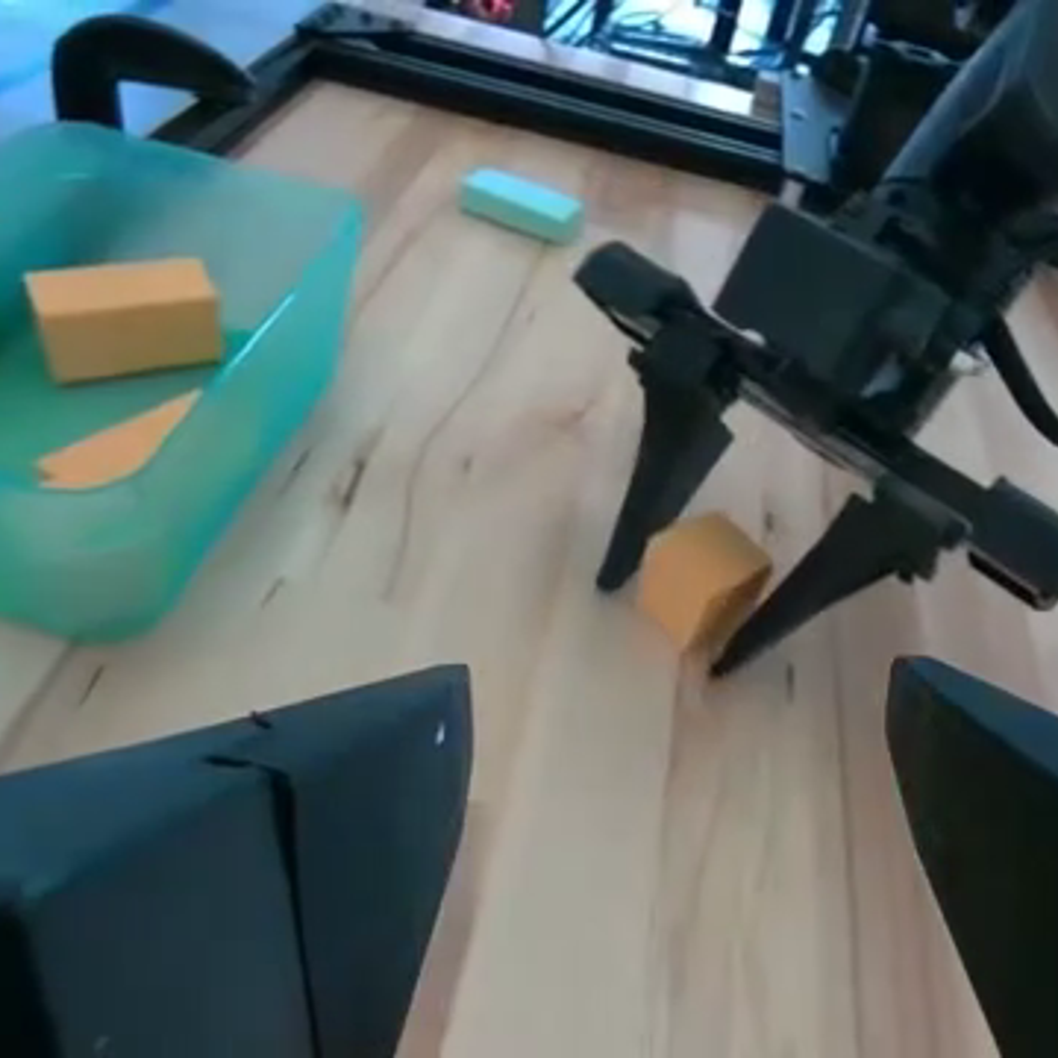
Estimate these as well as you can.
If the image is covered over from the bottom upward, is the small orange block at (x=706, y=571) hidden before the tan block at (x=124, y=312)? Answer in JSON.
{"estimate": "yes"}

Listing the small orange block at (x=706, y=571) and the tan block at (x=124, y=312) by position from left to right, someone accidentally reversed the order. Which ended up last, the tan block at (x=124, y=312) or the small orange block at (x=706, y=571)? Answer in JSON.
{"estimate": "the tan block"}

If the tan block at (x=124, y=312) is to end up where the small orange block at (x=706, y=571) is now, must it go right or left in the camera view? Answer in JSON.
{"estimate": "right"}

